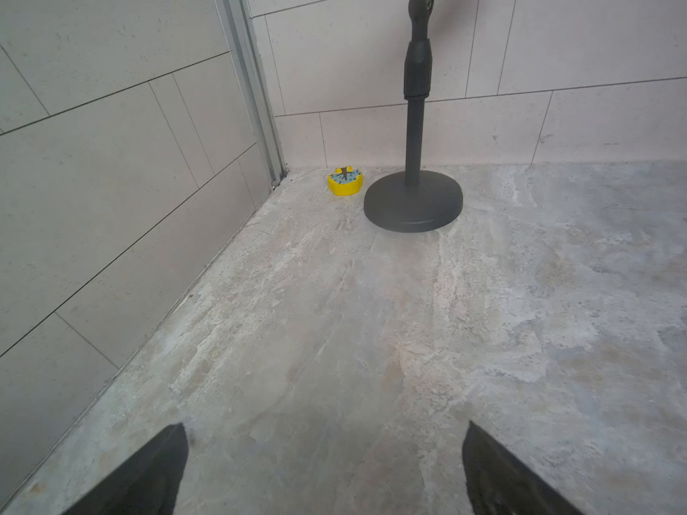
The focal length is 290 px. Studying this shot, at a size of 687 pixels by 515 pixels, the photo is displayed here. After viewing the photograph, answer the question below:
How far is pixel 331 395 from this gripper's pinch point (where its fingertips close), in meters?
0.110

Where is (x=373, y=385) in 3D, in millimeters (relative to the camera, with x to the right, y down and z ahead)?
(20, 83, 198)

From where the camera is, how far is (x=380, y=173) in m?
0.427

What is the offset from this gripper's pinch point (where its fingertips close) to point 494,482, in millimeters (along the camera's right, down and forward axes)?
(44, 1, -19)

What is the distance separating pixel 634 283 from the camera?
0.231m

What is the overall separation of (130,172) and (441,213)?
32.0 centimetres

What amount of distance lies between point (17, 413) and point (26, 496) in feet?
0.187

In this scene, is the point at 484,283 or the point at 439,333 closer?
the point at 439,333

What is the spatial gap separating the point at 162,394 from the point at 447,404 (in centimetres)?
21.0

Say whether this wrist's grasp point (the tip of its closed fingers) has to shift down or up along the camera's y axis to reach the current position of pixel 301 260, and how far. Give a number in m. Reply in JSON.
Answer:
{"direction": "up", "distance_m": 0.050}

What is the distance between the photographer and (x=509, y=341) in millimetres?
210

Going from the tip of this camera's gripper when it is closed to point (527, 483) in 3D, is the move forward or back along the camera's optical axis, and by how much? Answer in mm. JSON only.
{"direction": "back", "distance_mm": 26}

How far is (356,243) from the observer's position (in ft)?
1.034

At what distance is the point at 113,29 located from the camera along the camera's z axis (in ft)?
0.860

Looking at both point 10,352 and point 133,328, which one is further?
point 133,328

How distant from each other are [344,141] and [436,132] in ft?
0.459

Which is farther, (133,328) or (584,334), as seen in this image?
(133,328)

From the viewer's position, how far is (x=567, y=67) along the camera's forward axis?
0.351 m

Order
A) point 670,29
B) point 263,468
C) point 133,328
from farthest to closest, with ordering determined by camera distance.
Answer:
point 670,29 → point 133,328 → point 263,468

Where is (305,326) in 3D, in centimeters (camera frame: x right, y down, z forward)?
(-3.3, 5.6, 24.3)

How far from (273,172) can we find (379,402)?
40.5 cm

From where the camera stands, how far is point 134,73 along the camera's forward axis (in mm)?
280

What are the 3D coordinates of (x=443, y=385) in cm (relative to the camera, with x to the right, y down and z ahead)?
(6.5, 7.9, 19.3)

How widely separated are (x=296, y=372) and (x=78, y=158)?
253 millimetres

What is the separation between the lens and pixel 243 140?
0.428 metres

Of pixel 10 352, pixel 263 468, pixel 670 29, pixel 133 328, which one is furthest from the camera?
pixel 670 29

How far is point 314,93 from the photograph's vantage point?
44.4 cm
